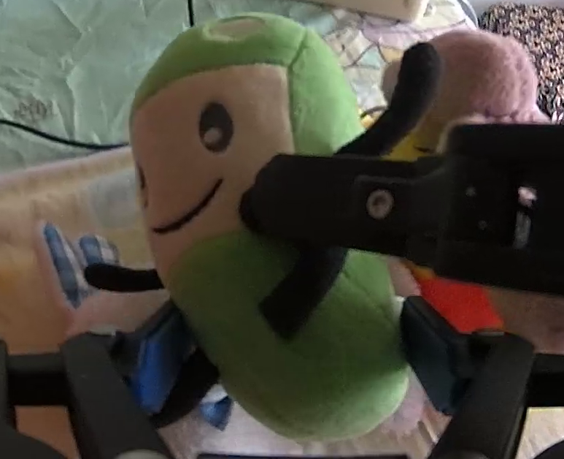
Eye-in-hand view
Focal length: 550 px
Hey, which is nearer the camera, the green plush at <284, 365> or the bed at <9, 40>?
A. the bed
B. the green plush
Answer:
B
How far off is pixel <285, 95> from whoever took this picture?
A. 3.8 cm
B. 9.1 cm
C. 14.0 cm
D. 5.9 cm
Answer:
C
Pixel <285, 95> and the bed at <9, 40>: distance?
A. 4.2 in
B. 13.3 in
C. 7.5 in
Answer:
B
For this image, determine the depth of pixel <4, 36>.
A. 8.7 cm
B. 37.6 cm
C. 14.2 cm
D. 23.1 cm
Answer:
B
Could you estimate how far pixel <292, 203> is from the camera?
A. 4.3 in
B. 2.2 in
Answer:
A
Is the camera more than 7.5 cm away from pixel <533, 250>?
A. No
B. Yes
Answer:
A
